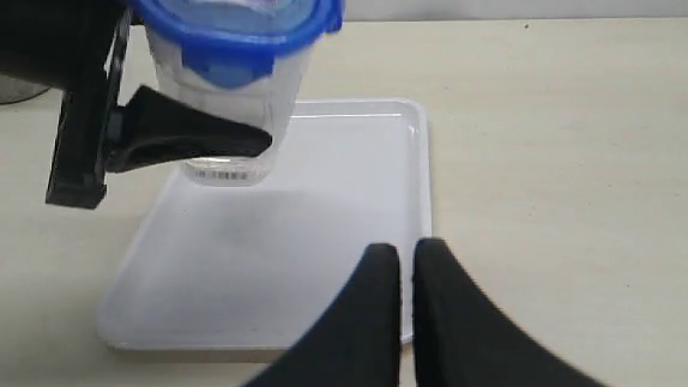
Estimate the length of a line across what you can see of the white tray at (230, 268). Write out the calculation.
Actual size ≈ 19.9 cm
Opposite edges: (138, 230), (431, 221)
Size in pixels = √((431 - 138)² + (230 - 221)²) = 293 px
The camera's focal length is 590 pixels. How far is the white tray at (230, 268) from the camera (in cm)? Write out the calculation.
Distance = focal length × actual size / size in pixels = 590 × 19.9 / 293 = 40.1 cm
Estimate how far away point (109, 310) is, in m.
0.348
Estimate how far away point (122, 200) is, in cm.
44.5
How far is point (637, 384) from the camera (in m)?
0.306
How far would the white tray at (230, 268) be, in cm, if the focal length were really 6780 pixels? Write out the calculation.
Distance = focal length × actual size / size in pixels = 6780 × 19.9 / 293 = 460.5 cm
